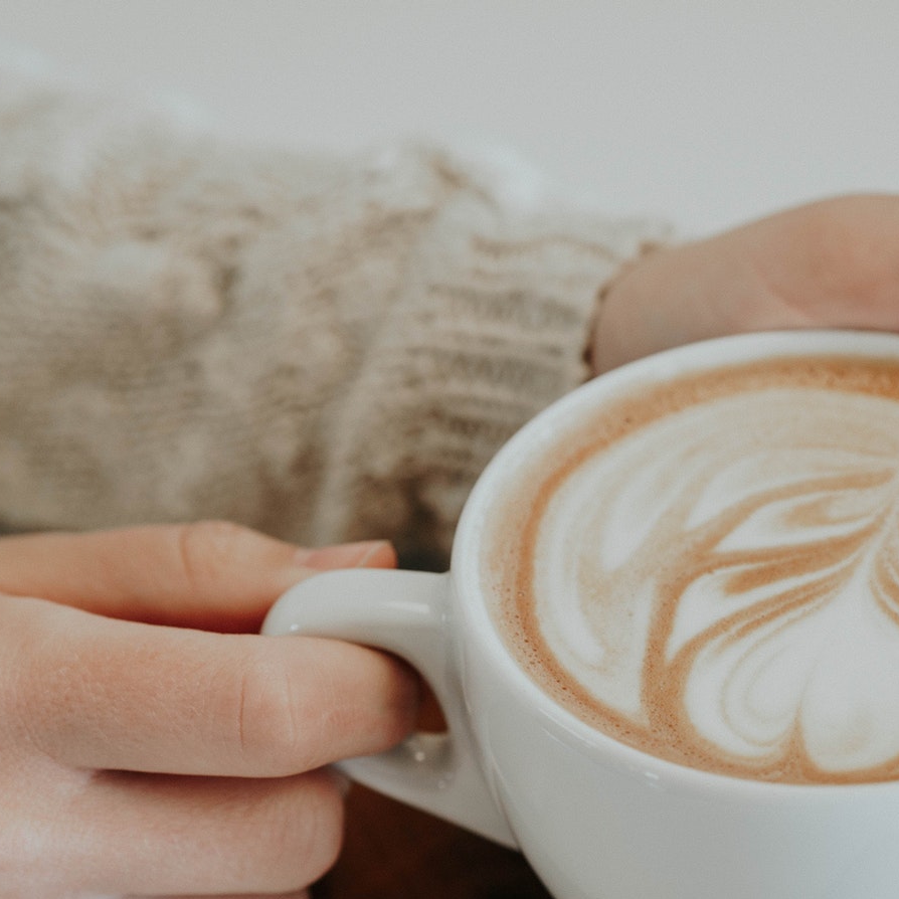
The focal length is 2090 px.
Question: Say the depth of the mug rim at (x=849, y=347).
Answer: 0.324 m

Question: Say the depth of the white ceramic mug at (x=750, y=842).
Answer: 0.255 m

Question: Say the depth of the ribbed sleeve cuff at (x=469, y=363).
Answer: 0.382 m

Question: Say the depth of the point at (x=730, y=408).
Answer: 0.320 m

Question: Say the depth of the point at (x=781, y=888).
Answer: 0.260 m

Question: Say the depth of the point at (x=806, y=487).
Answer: 0.308 m

